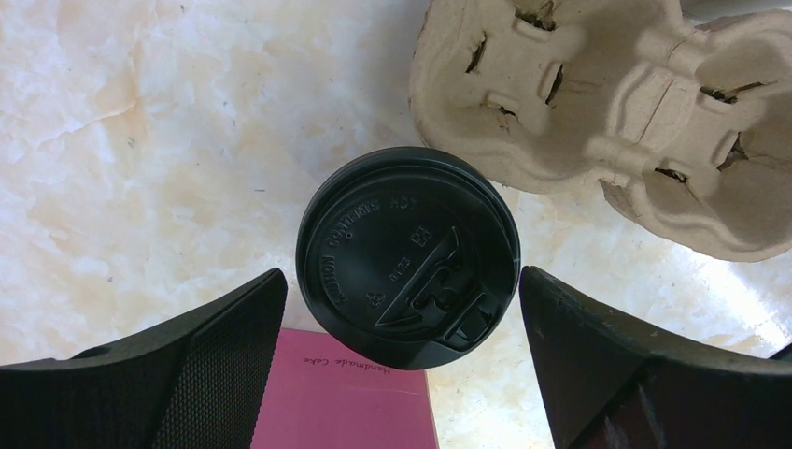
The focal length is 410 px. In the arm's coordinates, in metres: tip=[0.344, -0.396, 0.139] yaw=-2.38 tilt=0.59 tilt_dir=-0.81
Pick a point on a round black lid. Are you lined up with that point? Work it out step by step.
Round black lid: at (408, 242)
Where the gripper would land: (402, 272)
Gap right in the image ≈ 0.003 m
Gap up in the image ≈ 0.012 m
Image right, in the arm's axes = (cos(yaw), sin(yaw)) = (cos(-2.38), sin(-2.38)) = (-0.724, -0.690)
Image up, in the arm's axes = (-sin(yaw), cos(yaw)) = (0.690, -0.724)
Move = gap right · image right + gap up · image up = 0.003 · (-0.724, -0.690) + 0.012 · (0.690, -0.724) = (0.006, -0.011) m
Target = tip + move = (0.344, -0.396) + (0.006, -0.011) = (0.350, -0.407) m
Length of the move = √(0.006² + (-0.011)²) = 0.013 m
Lined up (within 0.02 m)? 0.013 < 0.02, so yes
